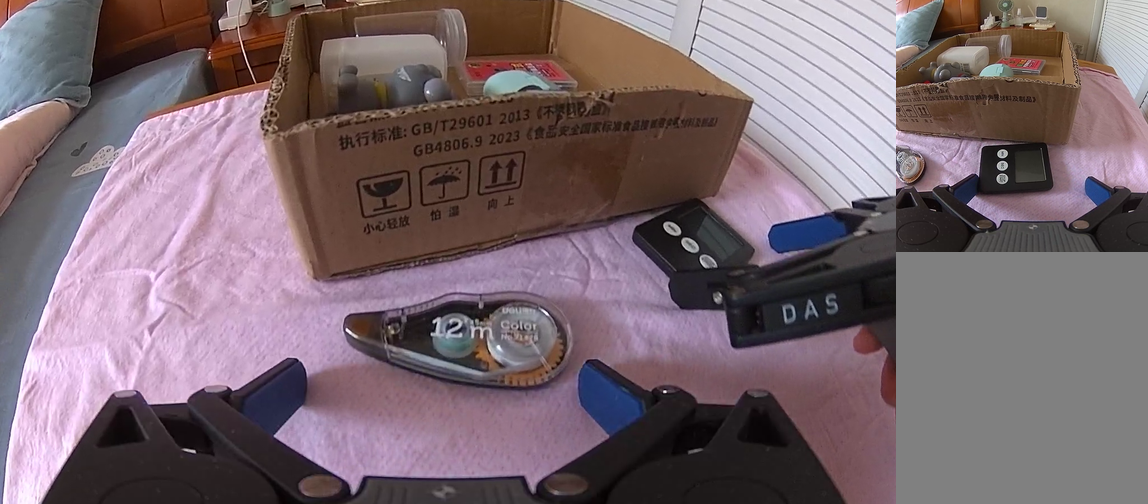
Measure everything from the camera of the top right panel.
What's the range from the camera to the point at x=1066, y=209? approx. 0.13 metres
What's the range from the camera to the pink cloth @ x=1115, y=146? approx. 0.17 metres
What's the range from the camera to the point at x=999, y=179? approx. 0.14 metres
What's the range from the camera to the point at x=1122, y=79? approx. 0.67 metres
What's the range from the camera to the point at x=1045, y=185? approx. 0.14 metres
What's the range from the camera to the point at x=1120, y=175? approx. 0.15 metres
